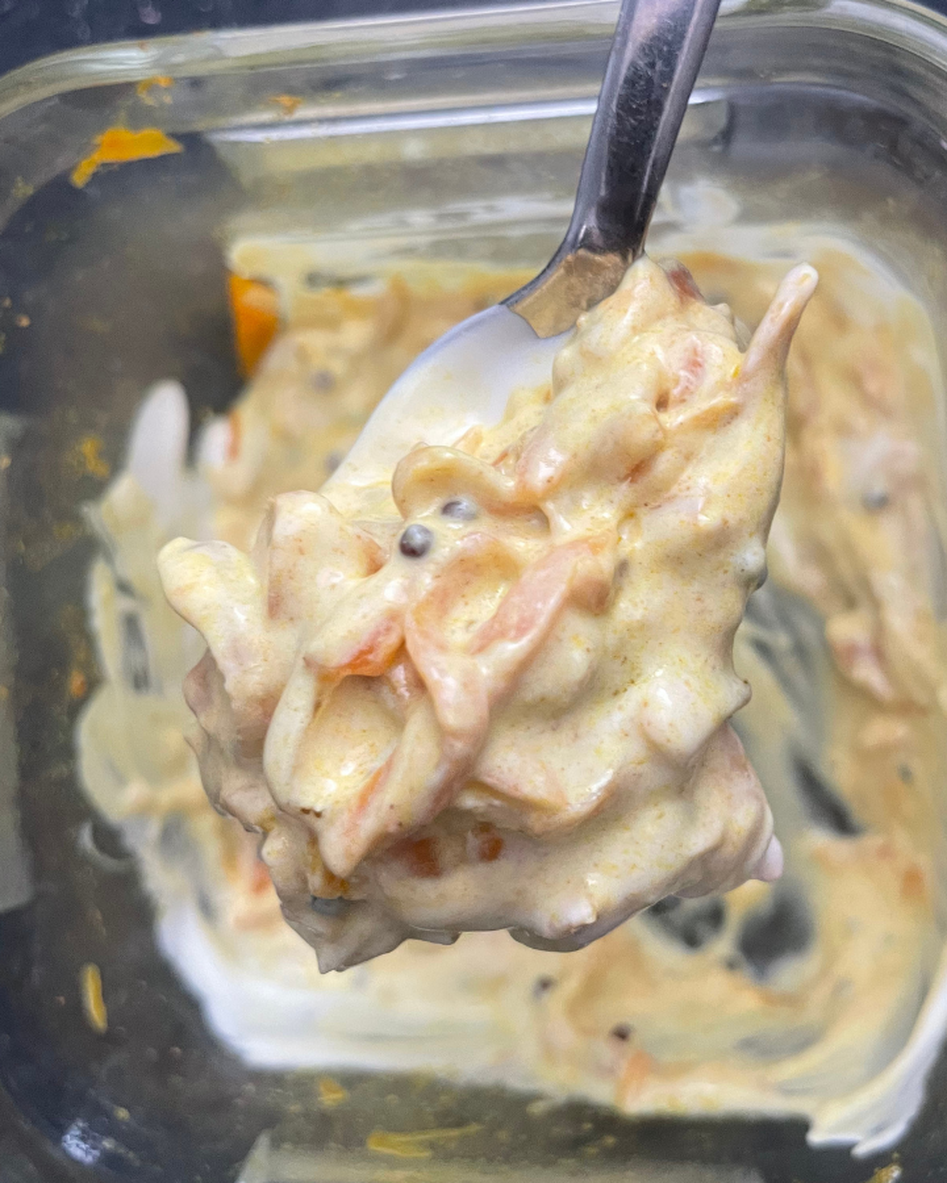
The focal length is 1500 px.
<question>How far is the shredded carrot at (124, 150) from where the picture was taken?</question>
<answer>0.162 m</answer>
